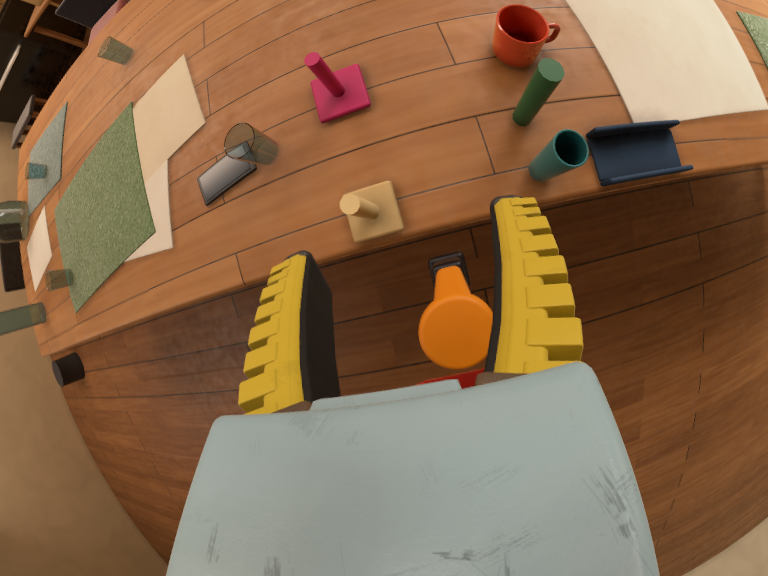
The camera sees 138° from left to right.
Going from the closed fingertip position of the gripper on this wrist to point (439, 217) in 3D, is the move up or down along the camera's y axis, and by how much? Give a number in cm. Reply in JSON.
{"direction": "up", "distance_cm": 10.4}

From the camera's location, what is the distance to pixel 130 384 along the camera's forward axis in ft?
6.110

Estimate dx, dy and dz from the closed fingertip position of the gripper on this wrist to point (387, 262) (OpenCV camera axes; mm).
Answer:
(6, -93, 1204)

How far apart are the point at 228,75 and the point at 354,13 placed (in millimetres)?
309

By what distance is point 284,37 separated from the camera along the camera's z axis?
1.689ft

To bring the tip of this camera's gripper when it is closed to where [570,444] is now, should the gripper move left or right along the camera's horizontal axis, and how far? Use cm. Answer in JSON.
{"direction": "right", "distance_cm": 1.7}

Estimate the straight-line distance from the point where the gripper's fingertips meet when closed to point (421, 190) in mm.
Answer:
414

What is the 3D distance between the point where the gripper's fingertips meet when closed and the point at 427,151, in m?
0.433

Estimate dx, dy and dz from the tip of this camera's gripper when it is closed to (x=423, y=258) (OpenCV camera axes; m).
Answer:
(0.154, -0.107, 1.173)

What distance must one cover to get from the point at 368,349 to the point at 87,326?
117.9cm

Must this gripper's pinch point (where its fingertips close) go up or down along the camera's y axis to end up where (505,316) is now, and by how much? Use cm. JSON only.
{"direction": "down", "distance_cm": 2.2}

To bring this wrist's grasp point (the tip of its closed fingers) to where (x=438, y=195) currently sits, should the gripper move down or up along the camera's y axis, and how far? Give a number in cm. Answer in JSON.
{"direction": "up", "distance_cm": 14.1}

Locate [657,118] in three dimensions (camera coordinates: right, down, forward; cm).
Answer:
(53.5, -33.1, 39.9)

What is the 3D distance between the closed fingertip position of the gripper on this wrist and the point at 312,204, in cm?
46.4

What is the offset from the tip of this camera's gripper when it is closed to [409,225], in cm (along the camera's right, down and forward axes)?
(3.4, -9.1, 39.5)

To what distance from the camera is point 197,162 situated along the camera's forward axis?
0.595 meters

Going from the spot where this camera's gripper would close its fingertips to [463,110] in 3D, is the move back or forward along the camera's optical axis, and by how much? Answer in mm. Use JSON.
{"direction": "forward", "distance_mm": 345}

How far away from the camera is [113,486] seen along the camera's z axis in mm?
2406

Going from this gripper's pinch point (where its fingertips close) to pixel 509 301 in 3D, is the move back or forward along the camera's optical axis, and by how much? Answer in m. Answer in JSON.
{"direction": "back", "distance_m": 0.062}

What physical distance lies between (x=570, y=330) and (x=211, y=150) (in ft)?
2.417
